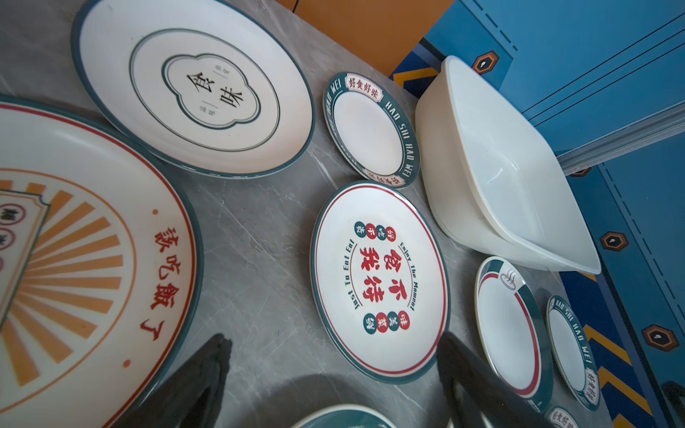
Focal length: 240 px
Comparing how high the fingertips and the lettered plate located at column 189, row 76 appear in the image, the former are lower.
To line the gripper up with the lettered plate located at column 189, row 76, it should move 0.138 m left and 0.092 m up.
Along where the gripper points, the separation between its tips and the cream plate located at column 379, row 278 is 0.157 m.
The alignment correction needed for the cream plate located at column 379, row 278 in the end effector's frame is 0.056 m right and 0.107 m down.
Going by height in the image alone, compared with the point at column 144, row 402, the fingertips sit higher.
